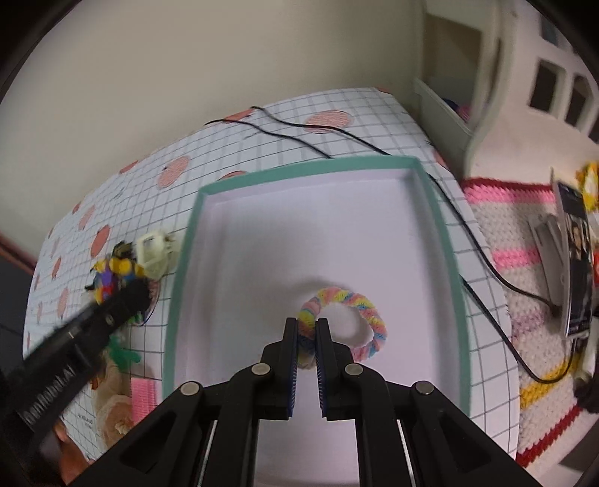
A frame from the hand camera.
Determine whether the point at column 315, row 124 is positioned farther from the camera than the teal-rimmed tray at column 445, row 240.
yes
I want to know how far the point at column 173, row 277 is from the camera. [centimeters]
about 22.2 cm
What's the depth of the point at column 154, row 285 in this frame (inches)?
about 8.8 in
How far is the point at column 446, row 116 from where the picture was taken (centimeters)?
about 25.5 cm
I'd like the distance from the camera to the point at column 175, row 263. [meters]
about 0.229 m
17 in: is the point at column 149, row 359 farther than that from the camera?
no
